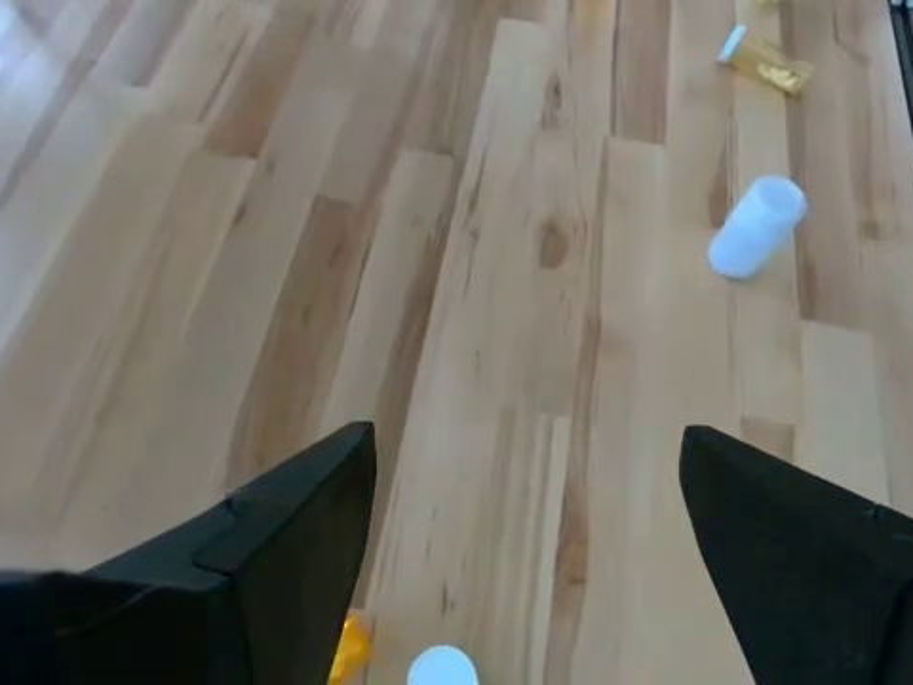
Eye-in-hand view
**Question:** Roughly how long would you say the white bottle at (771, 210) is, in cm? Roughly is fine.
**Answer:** About 7 cm

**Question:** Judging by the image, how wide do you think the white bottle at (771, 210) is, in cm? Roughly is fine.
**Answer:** About 3 cm

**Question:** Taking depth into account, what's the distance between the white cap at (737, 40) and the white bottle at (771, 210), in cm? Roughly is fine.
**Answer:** About 20 cm

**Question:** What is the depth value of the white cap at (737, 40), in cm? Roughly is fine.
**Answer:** About 46 cm

